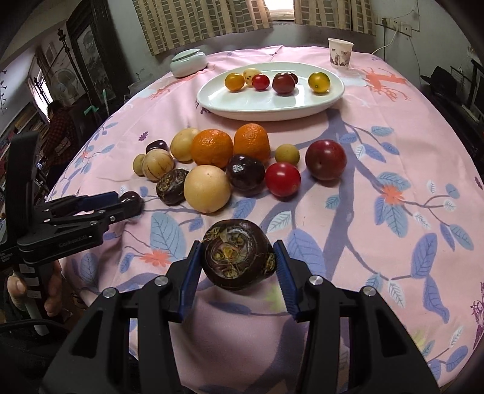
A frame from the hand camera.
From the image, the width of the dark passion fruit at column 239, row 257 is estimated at 4.3 cm.
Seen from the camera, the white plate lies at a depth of 27.8 cm.
